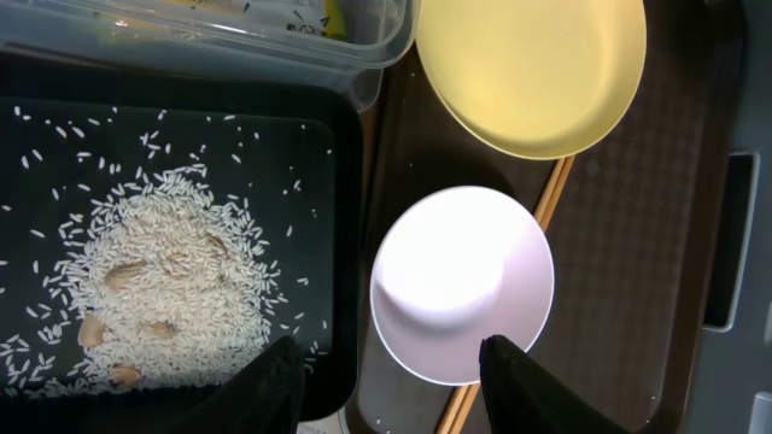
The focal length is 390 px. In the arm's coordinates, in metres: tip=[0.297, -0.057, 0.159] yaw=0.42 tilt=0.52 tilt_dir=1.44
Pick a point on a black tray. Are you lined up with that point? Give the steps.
Black tray: at (60, 92)
Where the gripper would land: (314, 264)
Gap right in the image ≈ -0.134 m
Gap up in the image ≈ 0.095 m
Image right, in the arm's axes = (cos(yaw), sin(yaw)) = (cos(0.42), sin(0.42)) = (0.913, 0.408)
Image up, in the arm's axes = (-sin(yaw), cos(yaw)) = (-0.408, 0.913)
Move = gap right × image right + gap up × image up = -0.134 × (0.913, 0.408) + 0.095 × (-0.408, 0.913) = (-0.161, 0.032) m
New position = tip + move = (0.297, -0.057) + (-0.161, 0.032) = (0.136, -0.025) m
Length of the move = √((-0.161)² + 0.032²) = 0.164 m
Lined up (within 0.02 m)? 0.164 ≥ 0.02, so no
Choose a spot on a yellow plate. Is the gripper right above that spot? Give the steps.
Yellow plate: at (532, 60)
Where the gripper would land: (314, 264)
Gap right in the image ≈ 0.157 m
Gap up in the image ≈ 0.147 m
Image right, in the arm's axes = (cos(yaw), sin(yaw)) = (cos(0.42), sin(0.42)) = (0.913, 0.408)
Image up, in the arm's axes = (-sin(yaw), cos(yaw)) = (-0.408, 0.913)
Move = gap right × image right + gap up × image up = 0.157 × (0.913, 0.408) + 0.147 × (-0.408, 0.913) = (0.083, 0.198) m
New position = tip + move = (0.297, -0.057) + (0.083, 0.198) = (0.380, 0.141) m
Length of the move = √(0.083² + 0.198²) = 0.215 m
Lined up (within 0.02 m)? 0.215 ≥ 0.02, so no
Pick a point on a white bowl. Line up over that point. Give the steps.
White bowl: at (462, 279)
Where the gripper would land: (314, 264)
Gap right in the image ≈ 0.104 m
Gap up in the image ≈ -0.014 m
Image right, in the arm's axes = (cos(yaw), sin(yaw)) = (cos(0.42), sin(0.42)) = (0.913, 0.408)
Image up, in the arm's axes = (-sin(yaw), cos(yaw)) = (-0.408, 0.913)
Move = gap right × image right + gap up × image up = 0.104 × (0.913, 0.408) + (-0.014) × (-0.408, 0.913) = (0.101, 0.030) m
New position = tip + move = (0.297, -0.057) + (0.101, 0.030) = (0.398, -0.027) m
Length of the move = √(0.101² + 0.030²) = 0.105 m
Lined up before moving (within 0.02 m)? 0.105 ≥ 0.02, so no
